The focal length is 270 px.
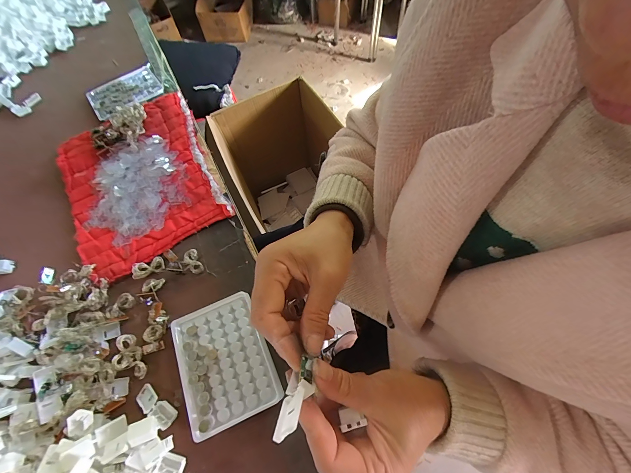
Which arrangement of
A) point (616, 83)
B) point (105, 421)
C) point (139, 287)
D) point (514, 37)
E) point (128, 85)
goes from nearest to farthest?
point (616, 83) < point (514, 37) < point (105, 421) < point (139, 287) < point (128, 85)

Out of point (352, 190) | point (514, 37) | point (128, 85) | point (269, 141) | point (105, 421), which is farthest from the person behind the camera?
point (269, 141)

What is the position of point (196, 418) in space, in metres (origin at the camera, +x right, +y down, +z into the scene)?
(-0.125, 0.191, 0.288)

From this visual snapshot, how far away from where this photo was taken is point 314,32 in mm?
1790

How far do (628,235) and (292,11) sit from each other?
2222 millimetres

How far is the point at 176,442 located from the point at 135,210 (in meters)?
0.312

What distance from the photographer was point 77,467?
0.835 feet

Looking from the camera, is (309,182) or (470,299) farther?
(309,182)

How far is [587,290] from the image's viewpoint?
0.505 ft

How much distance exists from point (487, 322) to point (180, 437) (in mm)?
331

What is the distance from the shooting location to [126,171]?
44.1 cm

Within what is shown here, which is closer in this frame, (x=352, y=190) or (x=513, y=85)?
(x=513, y=85)

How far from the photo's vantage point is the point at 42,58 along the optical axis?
62.3cm

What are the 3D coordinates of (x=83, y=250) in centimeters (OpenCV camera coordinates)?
(-33.5, 2.0, 39.4)

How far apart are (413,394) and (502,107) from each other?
0.651 ft

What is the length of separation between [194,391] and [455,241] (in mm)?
301

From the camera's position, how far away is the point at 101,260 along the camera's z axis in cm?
38.7

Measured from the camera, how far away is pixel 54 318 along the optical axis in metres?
0.353

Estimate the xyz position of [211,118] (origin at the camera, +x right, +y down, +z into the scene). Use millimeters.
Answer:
(-308, -349, 813)

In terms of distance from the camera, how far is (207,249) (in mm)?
392

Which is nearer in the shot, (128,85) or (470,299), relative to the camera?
(470,299)

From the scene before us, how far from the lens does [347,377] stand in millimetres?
193

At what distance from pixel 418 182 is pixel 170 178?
38.9 cm
